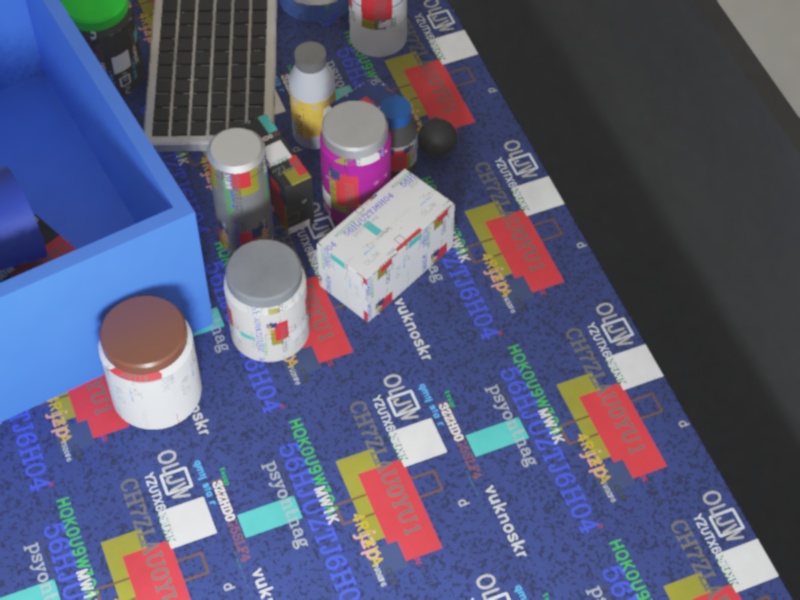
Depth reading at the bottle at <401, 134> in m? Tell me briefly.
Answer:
The bottle at <401, 134> is at a depth of 1.59 m.
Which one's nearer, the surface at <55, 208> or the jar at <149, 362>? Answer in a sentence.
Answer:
In the comparison between the surface at <55, 208> and the jar at <149, 362>, the closer to the camera is the jar at <149, 362>.
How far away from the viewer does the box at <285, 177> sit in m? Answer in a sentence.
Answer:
The z-distance from the camera to the box at <285, 177> is 1.55 m.
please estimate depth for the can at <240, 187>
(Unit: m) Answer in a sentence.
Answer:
The picture puts the can at <240, 187> at a depth of 1.49 m.
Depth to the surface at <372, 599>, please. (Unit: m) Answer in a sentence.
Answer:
The estimated depth of the surface at <372, 599> from the camera is 1.38 m.
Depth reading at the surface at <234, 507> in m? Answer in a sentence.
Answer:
The estimated depth of the surface at <234, 507> from the camera is 1.43 m.
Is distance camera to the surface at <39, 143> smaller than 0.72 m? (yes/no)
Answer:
No
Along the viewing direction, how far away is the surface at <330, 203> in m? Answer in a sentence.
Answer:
The surface at <330, 203> has a depth from the camera of 1.59 m.
